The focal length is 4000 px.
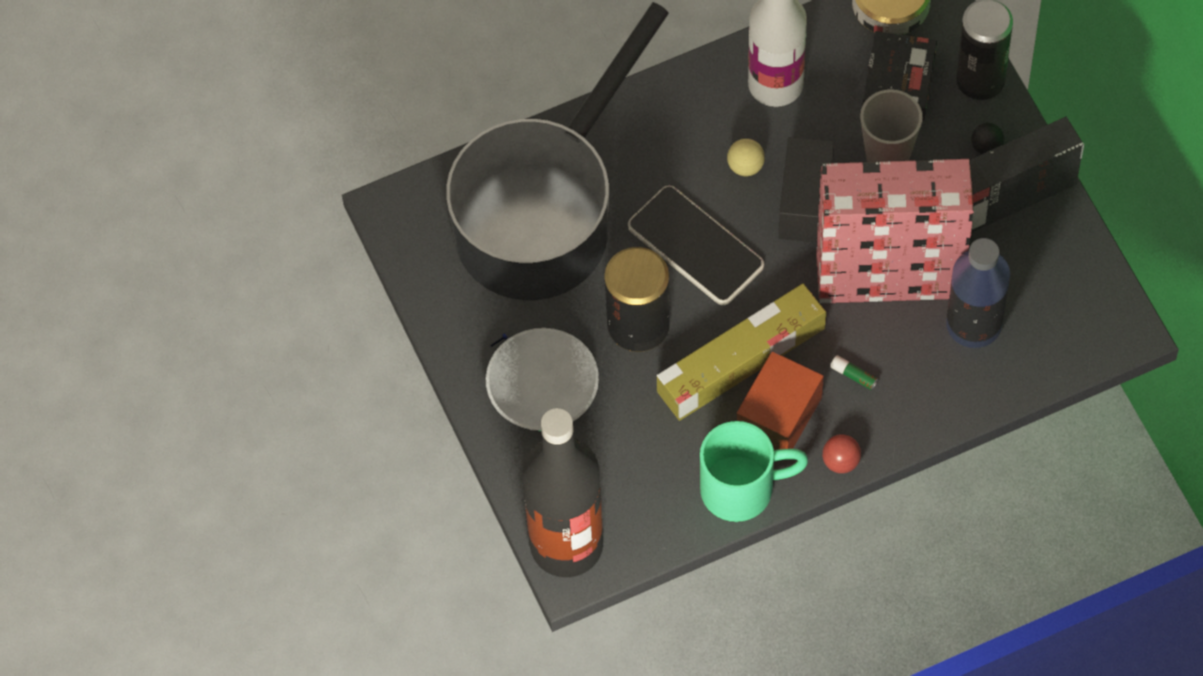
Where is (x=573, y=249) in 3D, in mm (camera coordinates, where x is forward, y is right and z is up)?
(4156, -29, 92)

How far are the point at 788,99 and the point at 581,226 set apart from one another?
270 millimetres

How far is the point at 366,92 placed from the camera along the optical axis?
519.1 cm

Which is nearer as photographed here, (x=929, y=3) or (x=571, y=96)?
(x=929, y=3)

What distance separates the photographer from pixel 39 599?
16.060 feet

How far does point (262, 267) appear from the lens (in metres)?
5.08

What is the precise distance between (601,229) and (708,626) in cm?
82.5

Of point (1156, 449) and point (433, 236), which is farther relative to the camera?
point (1156, 449)

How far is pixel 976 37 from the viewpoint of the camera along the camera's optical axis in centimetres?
421.0

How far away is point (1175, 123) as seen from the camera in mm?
4382

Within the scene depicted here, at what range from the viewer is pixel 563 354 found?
4195 mm

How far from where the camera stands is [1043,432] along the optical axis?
16.272 feet

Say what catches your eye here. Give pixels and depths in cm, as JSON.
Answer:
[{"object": "pot", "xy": [539, 192], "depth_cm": 428.7}, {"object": "mug", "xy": [742, 470], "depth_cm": 414.1}]

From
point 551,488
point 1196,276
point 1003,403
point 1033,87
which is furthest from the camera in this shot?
point 1033,87

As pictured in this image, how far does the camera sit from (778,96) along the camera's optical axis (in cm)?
431.0

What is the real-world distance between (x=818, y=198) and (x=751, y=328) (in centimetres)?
16.1

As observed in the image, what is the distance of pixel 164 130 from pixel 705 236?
1.15m

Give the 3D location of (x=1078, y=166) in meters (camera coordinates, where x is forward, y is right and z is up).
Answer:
(4.241, 0.506, 0.182)
